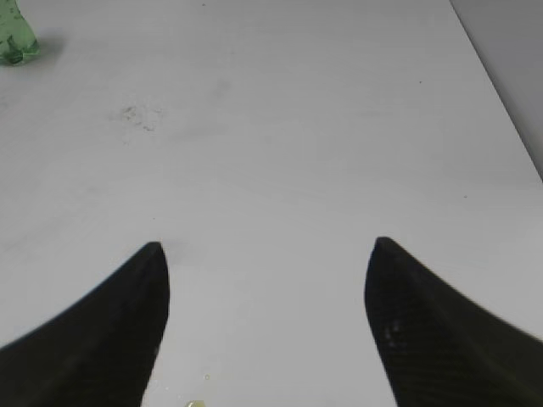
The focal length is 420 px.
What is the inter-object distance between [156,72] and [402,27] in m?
0.338

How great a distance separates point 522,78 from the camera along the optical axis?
18.67 inches

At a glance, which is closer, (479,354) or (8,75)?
(479,354)

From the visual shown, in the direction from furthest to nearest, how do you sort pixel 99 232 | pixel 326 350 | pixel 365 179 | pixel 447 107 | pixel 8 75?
pixel 8 75
pixel 447 107
pixel 365 179
pixel 99 232
pixel 326 350

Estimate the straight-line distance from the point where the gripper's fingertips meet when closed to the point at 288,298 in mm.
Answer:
231

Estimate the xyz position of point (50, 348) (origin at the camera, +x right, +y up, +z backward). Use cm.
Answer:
(-3.6, -2.6, -6.9)

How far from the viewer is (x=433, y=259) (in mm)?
363

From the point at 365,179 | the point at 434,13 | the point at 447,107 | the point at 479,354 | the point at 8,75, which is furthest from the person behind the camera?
the point at 434,13

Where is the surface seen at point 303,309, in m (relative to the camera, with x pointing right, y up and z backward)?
(0.024, -0.099, -0.337)

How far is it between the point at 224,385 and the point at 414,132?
31.6 centimetres

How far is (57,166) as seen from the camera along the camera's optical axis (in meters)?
0.430

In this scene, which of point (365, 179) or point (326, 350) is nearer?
point (326, 350)

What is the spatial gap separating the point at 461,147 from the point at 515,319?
18.2 cm

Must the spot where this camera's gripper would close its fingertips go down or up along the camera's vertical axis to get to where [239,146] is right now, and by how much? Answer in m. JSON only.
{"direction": "up", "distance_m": 0.070}

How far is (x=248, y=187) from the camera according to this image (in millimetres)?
412

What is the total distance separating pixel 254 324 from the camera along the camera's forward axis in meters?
0.330

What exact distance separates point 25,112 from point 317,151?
0.336 m

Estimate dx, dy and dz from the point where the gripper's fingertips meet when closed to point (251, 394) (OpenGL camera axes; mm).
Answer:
(-14, -123, -179)

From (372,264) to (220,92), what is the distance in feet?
1.366

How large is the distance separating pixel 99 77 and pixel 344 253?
37.0 cm

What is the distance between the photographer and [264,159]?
17.08 inches

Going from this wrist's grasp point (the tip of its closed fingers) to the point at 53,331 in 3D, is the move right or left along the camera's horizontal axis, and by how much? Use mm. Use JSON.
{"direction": "left", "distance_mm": 38}

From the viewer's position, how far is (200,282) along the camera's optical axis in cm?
35.2

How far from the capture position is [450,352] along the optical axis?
7.5cm

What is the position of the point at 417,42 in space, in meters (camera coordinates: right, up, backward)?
(0.190, 0.193, -0.555)

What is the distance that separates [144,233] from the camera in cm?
38.1

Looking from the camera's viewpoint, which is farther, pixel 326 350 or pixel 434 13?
pixel 434 13
